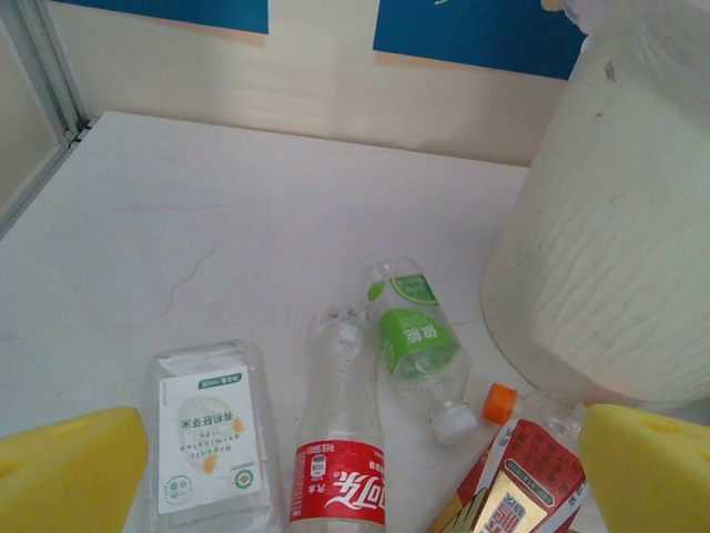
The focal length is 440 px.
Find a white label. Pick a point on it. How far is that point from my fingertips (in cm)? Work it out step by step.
Where the fingertips would meet: pixel (363, 428), depth ≈ 9.4 cm
White label: pixel (208, 458), depth ≈ 27.5 cm
Ahead = object depth − fingertip depth = 27.5 − 9.4 = 18.1 cm
Right of the fingertips ≈ -9.5 cm
Down from the fingertips ≈ 8.7 cm
Total distance = √(ahead² + right² + down²) = √(18.1² + (-9.5)² + 8.7²) = 22.2 cm
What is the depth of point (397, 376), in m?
0.357
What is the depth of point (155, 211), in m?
0.476
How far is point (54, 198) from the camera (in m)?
0.470
